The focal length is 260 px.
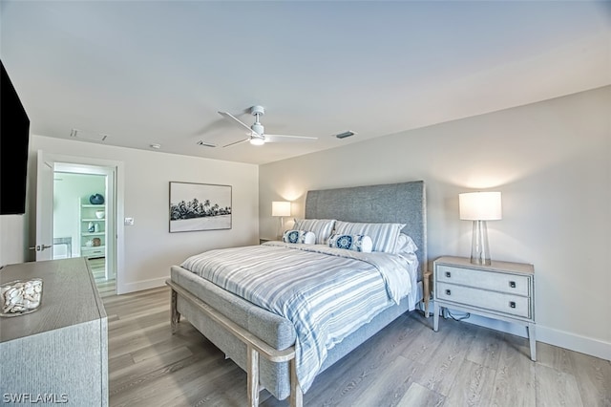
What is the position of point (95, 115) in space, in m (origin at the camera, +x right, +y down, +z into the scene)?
(-2.31, -0.97, 2.83)

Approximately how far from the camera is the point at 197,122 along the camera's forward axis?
3.10 m

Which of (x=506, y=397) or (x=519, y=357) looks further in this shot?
(x=519, y=357)

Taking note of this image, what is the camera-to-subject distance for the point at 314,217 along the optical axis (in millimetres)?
4629

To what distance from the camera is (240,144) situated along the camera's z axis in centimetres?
416

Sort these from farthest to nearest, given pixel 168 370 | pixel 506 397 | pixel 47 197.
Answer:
pixel 47 197, pixel 168 370, pixel 506 397

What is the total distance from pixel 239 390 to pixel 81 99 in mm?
2945

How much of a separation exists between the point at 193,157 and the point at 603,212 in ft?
18.7

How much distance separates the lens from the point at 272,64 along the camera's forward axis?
6.27ft

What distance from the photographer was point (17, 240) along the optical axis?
114 inches

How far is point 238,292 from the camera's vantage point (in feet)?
6.94

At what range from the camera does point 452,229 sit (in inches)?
127

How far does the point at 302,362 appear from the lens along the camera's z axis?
162 cm

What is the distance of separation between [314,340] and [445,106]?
103 inches

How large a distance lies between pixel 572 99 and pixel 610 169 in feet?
2.42

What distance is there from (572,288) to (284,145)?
3881 millimetres

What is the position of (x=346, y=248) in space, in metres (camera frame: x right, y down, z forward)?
(0.52, 0.58, 3.29)

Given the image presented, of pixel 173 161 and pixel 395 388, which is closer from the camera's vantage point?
pixel 395 388

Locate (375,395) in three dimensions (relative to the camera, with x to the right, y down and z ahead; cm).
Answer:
(52, 143, 192)

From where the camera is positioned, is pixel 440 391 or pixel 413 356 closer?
pixel 440 391

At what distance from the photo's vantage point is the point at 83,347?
1022mm

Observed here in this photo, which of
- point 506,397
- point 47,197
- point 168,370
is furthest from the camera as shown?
point 47,197

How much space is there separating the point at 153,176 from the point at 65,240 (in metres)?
4.36
